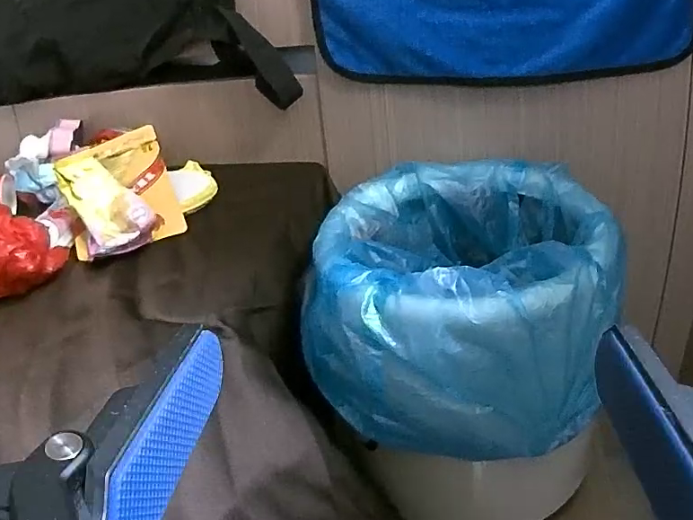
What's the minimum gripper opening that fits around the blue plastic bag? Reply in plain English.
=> Looks like 212 mm.
